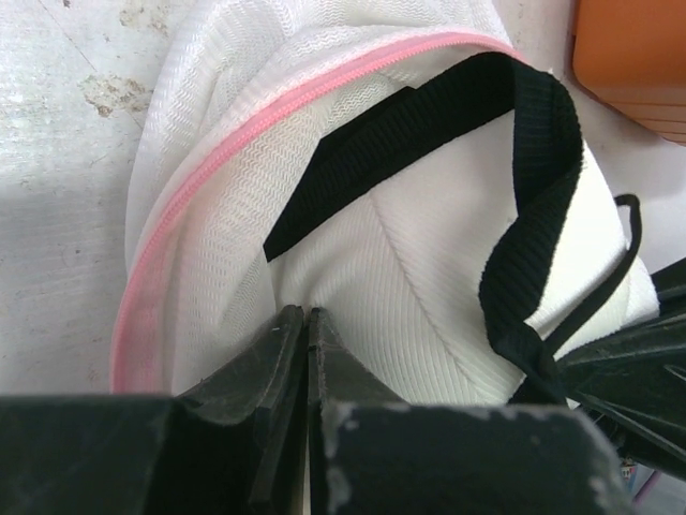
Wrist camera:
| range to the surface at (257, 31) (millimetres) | 136 |
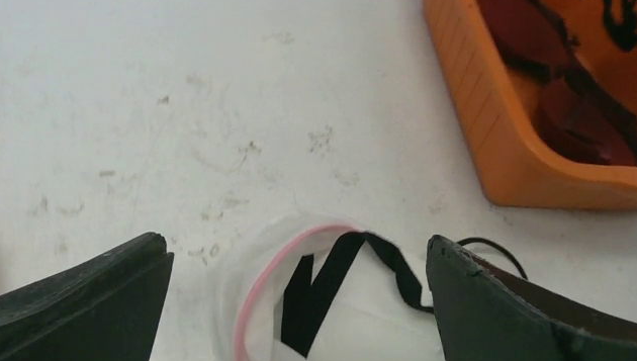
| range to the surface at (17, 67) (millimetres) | 393 |
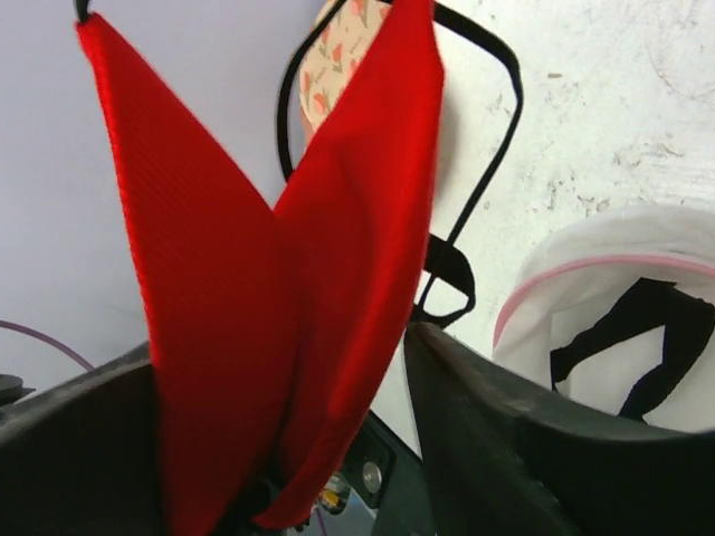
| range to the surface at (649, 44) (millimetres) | 327 |
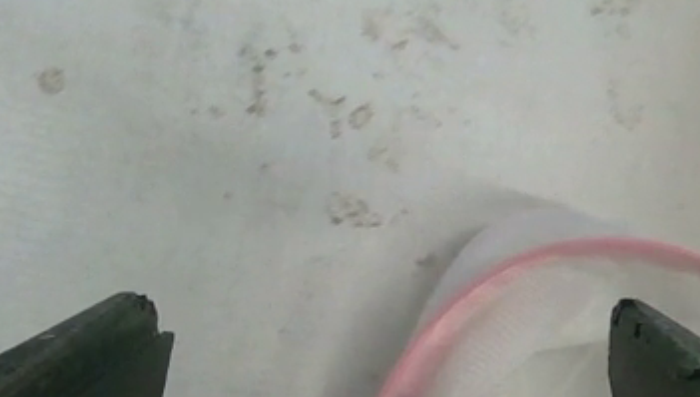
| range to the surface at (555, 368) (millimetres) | 330 |
